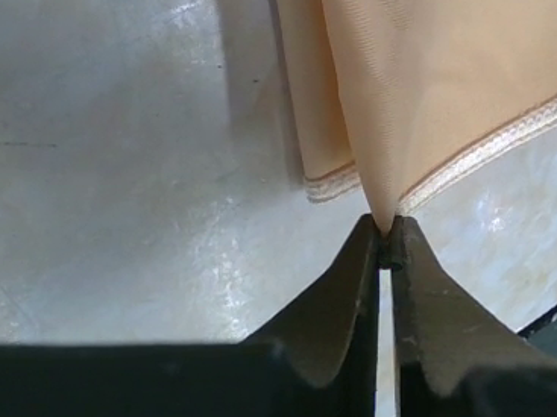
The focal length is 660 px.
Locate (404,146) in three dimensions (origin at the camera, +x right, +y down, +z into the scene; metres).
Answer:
(0.033, -0.017, 0.170)

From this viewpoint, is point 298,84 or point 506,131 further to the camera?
point 506,131

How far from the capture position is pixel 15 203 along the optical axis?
5.05 inches

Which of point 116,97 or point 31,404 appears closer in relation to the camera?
point 31,404

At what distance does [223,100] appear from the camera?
0.14 meters

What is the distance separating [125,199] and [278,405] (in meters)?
0.11

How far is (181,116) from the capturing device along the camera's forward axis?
13.7cm

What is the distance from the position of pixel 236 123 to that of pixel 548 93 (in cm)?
11.1

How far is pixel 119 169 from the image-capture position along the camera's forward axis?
0.445 ft

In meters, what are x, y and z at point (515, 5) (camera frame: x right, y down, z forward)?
(0.065, -0.056, 0.168)

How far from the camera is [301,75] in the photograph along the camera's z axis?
0.478 ft

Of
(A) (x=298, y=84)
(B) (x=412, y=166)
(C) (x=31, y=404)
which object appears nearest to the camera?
(C) (x=31, y=404)

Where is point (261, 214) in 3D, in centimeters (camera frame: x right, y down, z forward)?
(-0.3, 0.1, 16.3)

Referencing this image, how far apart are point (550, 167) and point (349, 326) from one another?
17.3 cm

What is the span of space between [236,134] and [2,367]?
112mm

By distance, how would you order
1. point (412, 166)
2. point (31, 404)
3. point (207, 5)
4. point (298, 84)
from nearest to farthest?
1. point (31, 404)
2. point (207, 5)
3. point (298, 84)
4. point (412, 166)

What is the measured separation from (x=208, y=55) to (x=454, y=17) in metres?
0.07

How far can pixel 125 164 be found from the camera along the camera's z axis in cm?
13.6

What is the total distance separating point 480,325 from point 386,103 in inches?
3.35

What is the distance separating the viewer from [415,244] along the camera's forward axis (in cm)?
12.2

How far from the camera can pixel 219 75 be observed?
136 mm

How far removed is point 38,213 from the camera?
0.13 metres

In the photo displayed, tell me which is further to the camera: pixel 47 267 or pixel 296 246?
pixel 296 246
